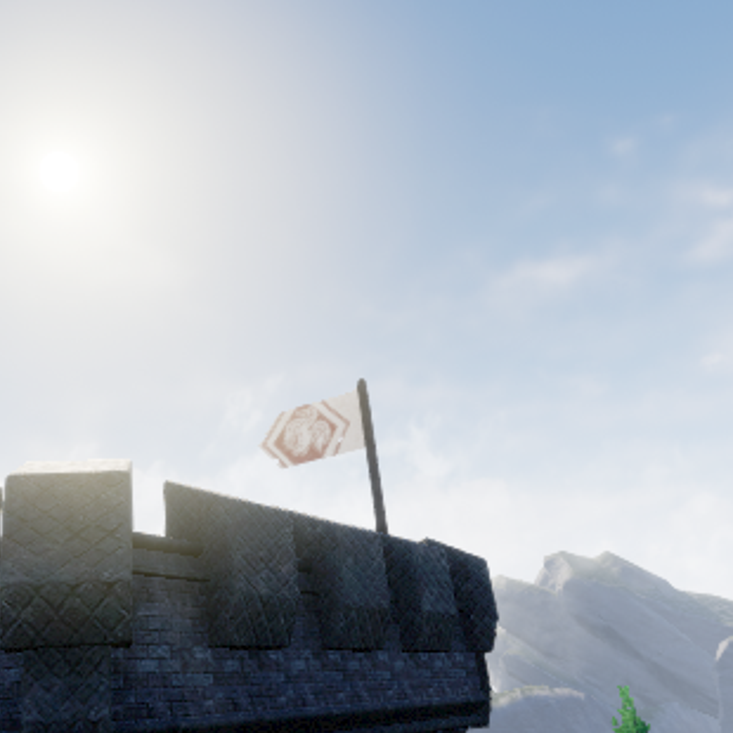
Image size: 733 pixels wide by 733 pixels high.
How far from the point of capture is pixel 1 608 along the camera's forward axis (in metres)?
7.21

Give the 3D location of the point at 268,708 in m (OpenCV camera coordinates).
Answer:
(-1.34, 4.58, 9.76)

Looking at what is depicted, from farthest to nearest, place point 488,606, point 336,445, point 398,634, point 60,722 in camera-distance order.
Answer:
point 336,445 → point 488,606 → point 398,634 → point 60,722

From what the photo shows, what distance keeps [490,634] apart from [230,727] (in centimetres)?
794

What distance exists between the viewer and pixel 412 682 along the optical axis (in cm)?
1325

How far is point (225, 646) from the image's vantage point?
29.8 feet

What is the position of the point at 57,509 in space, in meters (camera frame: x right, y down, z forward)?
(-3.35, 1.64, 7.69)

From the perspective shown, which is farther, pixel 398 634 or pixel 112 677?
pixel 398 634

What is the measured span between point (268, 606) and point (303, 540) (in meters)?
2.29

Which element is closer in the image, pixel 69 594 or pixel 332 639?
pixel 69 594

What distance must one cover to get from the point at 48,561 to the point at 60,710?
148 cm

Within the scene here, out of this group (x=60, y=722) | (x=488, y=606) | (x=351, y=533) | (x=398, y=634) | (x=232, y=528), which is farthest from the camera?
(x=488, y=606)

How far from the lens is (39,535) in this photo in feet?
24.7

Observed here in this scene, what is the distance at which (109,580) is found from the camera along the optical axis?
7553 mm

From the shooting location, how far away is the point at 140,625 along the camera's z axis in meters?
8.26

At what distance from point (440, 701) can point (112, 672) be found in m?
7.74

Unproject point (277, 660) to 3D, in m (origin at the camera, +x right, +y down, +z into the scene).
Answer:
(-1.27, 4.14, 10.23)

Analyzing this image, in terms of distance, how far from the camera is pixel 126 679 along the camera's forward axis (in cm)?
785

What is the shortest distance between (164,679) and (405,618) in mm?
5922

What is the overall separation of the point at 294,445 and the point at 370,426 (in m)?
2.05

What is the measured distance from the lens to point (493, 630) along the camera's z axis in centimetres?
1582

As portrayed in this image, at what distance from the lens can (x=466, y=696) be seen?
48.8ft
